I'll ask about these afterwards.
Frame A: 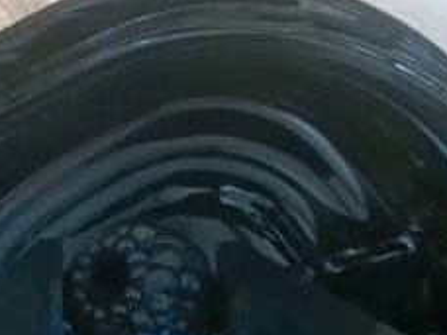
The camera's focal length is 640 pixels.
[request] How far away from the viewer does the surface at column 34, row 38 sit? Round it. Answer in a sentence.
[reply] The distance from the camera to the surface at column 34, row 38 is 9 centimeters.
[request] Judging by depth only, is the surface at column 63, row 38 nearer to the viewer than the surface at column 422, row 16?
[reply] yes
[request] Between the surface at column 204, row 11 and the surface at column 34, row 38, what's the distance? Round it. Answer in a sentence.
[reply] From the surface at column 204, row 11 to the surface at column 34, row 38 it is 3 centimeters.
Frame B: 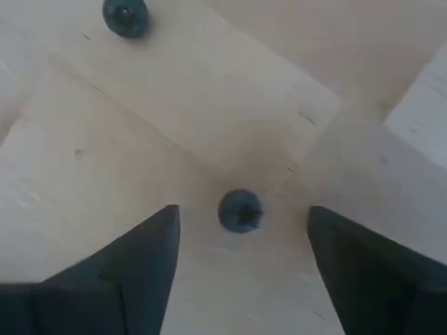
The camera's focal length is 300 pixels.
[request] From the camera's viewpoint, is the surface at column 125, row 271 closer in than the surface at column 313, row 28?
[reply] yes
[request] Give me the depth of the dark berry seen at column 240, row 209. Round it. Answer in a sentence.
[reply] Along the camera's viewing axis, the dark berry seen at column 240, row 209 is 11 centimeters out.
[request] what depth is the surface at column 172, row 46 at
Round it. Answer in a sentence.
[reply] The surface at column 172, row 46 has a depth from the camera of 11 centimeters.
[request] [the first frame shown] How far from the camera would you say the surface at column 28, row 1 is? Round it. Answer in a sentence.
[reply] Relative to the camera, the surface at column 28, row 1 sits at a depth of 14 centimeters.
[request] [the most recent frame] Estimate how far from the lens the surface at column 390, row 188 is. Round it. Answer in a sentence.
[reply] The camera sees the surface at column 390, row 188 at a depth of 10 centimeters.
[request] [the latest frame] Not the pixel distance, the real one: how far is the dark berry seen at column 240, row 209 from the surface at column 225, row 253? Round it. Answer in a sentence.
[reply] Between the dark berry seen at column 240, row 209 and the surface at column 225, row 253, the distance is 2 centimeters.
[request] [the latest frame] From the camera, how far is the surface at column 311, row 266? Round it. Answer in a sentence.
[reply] The z-distance from the camera to the surface at column 311, row 266 is 11 centimeters.
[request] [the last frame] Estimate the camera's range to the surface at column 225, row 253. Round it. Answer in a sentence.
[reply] The range from the camera to the surface at column 225, row 253 is 11 centimeters.
